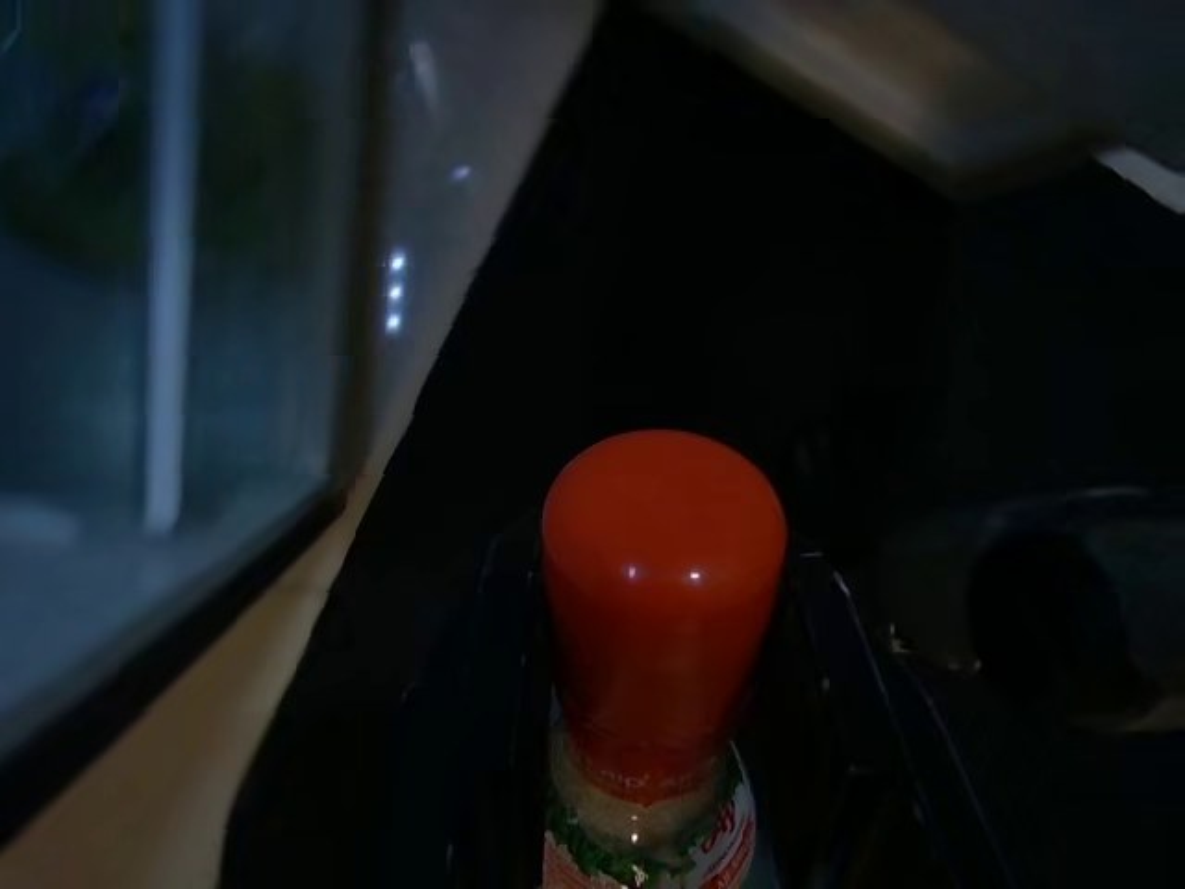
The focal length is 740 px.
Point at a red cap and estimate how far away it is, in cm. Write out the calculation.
Location: (663, 526)
Edges: (554, 616), (769, 616)
Size in the image = 769 - 554 = 215 px
Actual size ≈ 2.1 cm
Distance = focal length * actual size / size in the image = 740 * 2.1 / 215 = 7.2 cm
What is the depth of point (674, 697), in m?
0.074
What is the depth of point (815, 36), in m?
0.530
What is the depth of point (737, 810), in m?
0.095
